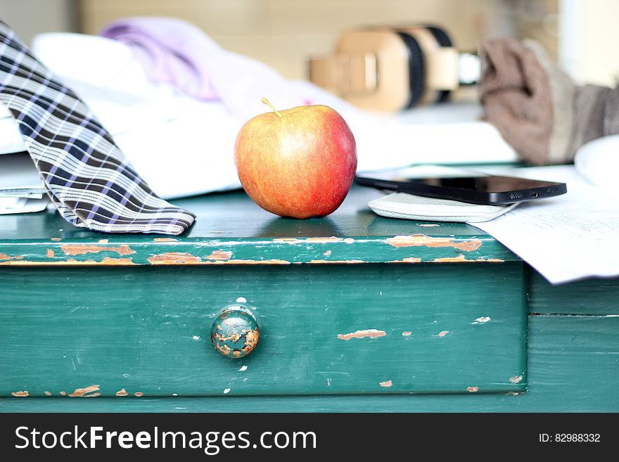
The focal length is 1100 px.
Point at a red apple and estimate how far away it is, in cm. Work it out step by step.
Pixel: (296, 160)
Edges: (234, 156), (355, 164)
Size in pixels = √((355 − 234)² + (164 − 156)²) = 121 px
True size ≈ 7.2 cm
Depth = focal length × true size / size in pixels = 1100 × 7.2 / 121 = 65.5 cm
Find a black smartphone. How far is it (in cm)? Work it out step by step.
Pixel: (464, 186)
Edges: (356, 180), (565, 190)
Size in pixels = √((565 − 356)² + (190 − 180)²) = 209 px
True size ≈ 13.0 cm
Depth = focal length × true size / size in pixels = 1100 × 13.0 / 209 = 68.4 cm
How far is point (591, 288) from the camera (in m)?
0.667
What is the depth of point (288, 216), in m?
0.684
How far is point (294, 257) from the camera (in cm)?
64.3
